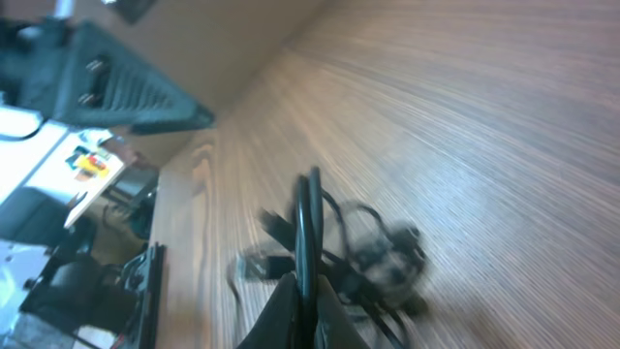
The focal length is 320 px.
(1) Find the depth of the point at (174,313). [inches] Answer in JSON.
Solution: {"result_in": 18.2}
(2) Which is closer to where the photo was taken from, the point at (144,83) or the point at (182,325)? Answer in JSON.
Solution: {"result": "point at (144,83)"}
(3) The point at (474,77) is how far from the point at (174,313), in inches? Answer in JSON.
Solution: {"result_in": 20.0}
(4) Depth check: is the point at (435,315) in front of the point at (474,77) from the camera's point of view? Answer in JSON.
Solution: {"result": true}
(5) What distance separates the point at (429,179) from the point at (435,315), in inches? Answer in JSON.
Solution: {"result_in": 5.0}
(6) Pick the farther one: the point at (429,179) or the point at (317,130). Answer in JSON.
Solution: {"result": "point at (317,130)"}
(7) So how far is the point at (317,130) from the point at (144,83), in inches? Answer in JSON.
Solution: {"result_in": 12.7}
